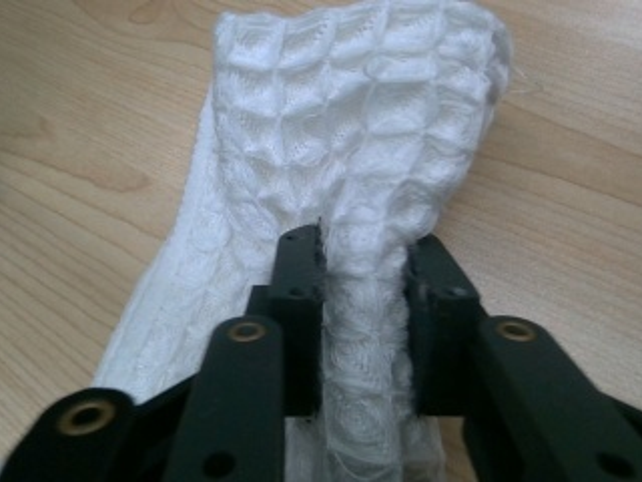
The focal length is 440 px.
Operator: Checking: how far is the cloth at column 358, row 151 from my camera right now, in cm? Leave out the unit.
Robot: 9.2
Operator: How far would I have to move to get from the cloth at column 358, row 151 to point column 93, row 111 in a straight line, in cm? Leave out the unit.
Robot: 10.9
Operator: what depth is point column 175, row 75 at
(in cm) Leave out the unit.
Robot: 15.0
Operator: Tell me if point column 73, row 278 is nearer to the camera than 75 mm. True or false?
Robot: false
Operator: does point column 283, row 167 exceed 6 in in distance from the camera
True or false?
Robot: false
